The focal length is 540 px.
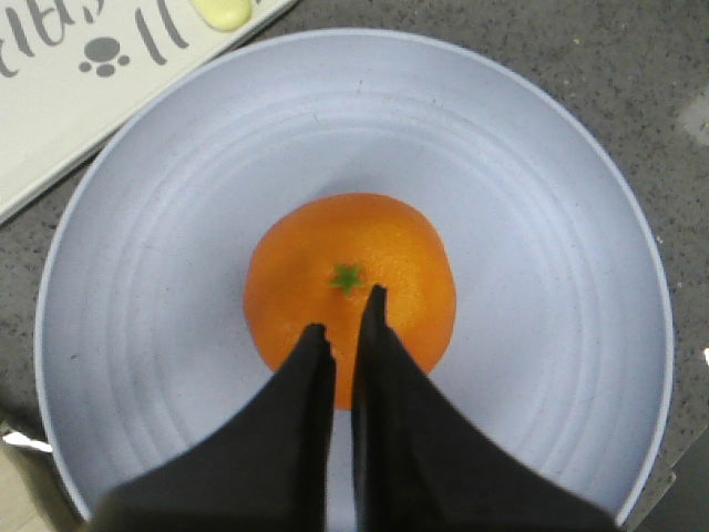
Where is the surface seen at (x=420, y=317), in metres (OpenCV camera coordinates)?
(0.020, 0.024, 0.170)

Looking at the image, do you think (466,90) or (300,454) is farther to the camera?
(466,90)

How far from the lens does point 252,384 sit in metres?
0.21

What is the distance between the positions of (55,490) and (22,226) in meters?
0.10

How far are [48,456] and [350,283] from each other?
131 millimetres

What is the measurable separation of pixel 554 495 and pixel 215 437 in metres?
0.04

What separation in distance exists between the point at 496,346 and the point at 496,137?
0.287ft

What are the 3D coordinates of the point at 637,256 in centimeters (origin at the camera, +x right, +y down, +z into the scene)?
(10.9, 0.6, 21.1)

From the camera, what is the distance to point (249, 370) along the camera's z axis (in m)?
0.22

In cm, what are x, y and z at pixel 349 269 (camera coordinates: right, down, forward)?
(-0.2, 0.9, 16.7)

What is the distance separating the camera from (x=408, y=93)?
0.761ft

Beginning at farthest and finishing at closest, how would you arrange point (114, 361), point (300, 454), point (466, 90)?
1. point (466, 90)
2. point (114, 361)
3. point (300, 454)

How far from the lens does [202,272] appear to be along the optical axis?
223 mm

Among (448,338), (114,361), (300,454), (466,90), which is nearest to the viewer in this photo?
(300,454)

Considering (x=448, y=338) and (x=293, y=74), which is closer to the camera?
(x=448, y=338)

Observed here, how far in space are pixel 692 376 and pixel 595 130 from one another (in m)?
0.11

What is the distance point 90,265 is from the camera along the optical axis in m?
0.20

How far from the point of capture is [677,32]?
265 millimetres

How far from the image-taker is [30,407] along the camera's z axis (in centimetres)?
20.7

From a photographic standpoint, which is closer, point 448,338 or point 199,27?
point 448,338

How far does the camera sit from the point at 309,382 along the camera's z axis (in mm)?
93

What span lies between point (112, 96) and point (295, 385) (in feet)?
0.63

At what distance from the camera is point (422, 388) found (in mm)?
91
